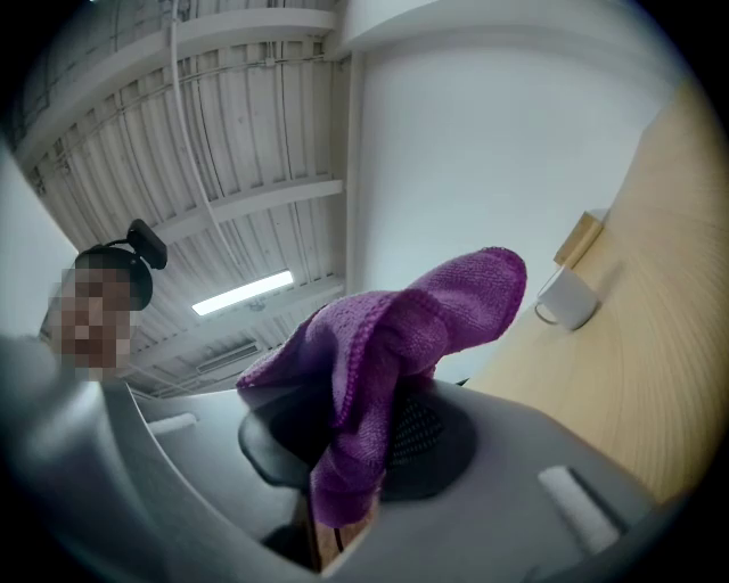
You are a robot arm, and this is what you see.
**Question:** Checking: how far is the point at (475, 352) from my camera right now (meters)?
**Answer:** About 1.02 m.

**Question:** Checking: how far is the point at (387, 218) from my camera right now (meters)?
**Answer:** About 1.44 m.

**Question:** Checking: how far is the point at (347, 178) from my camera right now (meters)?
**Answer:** About 1.47 m.

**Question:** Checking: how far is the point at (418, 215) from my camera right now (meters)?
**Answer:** About 1.14 m.

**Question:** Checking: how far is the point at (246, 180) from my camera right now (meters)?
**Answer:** About 1.30 m.

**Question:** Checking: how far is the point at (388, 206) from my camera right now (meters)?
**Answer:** About 1.36 m.

